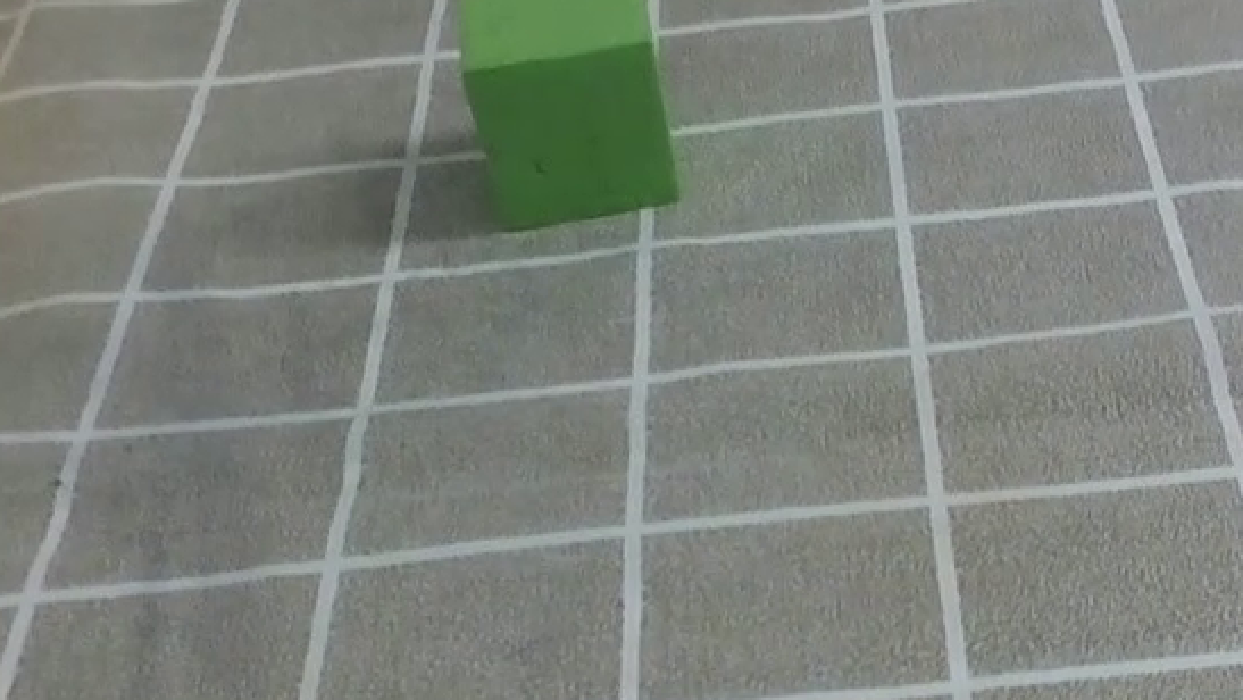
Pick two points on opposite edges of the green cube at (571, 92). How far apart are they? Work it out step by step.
Physical span ≈ 3.5 cm
Opposite edges: (474, 108), (658, 78)
Span in the image = √((658 − 474)² + (108 − 78)²) = 186 px
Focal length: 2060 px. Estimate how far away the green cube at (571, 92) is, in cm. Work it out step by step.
Distance from the camera = focal length × physical span / span in the image = 2060 × 3.5 / 186 = 38.8 cm
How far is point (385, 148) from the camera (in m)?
0.431
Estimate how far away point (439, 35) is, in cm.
46.4
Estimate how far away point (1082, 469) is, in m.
0.332
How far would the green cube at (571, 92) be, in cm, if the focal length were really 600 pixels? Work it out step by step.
Distance from the camera = focal length × physical span / span in the image = 600 × 3.5 / 186 = 11.3 cm
